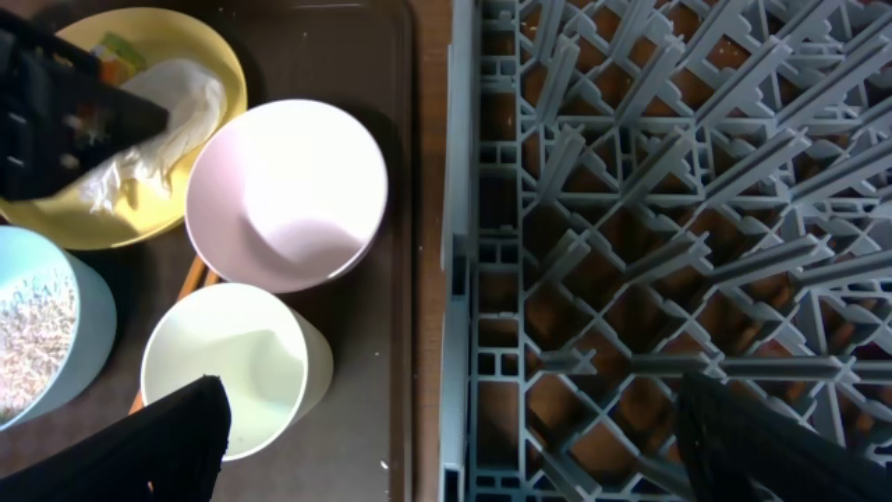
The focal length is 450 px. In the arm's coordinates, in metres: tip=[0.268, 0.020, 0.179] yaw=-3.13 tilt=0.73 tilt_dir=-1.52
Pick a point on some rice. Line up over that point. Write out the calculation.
Rice: at (38, 304)
Going straight down, the gripper lands at: (450, 402)
Gap right in the picture ≈ -0.259 m
Gap up in the picture ≈ 0.054 m
Picture right, in the arm's axes = (cos(yaw), sin(yaw)) = (cos(-3.13), sin(-3.13)) = (-1.000, -0.012)
Picture up, in the arm's axes = (-sin(yaw), cos(yaw)) = (0.012, -1.000)
Move = gap right × picture right + gap up × picture up = -0.259 × (-1.000, -0.012) + 0.054 × (0.012, -1.000) = (0.260, -0.051) m
Goal = tip + move = (0.268, 0.020) + (0.260, -0.051) = (0.528, -0.031) m
Distance to move = √(0.260² + (-0.051)²) = 0.265 m
Already lined up (within 0.02 m)? 0.265 ≥ 0.02, so no
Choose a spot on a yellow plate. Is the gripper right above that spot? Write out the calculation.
Yellow plate: at (169, 35)
Going straight down, the gripper lands at: (450, 402)
Gap right in the picture ≈ -0.209 m
Gap up in the picture ≈ 0.253 m
Picture right, in the arm's axes = (cos(yaw), sin(yaw)) = (cos(-3.13), sin(-3.13)) = (-1.000, -0.012)
Picture up, in the arm's axes = (-sin(yaw), cos(yaw)) = (0.012, -1.000)
Move = gap right × picture right + gap up × picture up = -0.209 × (-1.000, -0.012) + 0.253 × (0.012, -1.000) = (0.212, -0.250) m
Goal = tip + move = (0.268, 0.020) + (0.212, -0.250) = (0.480, -0.230) m
Distance to move = √(0.212² + (-0.250)²) = 0.328 m
Lined up (within 0.02 m)? 0.328 ≥ 0.02, so no
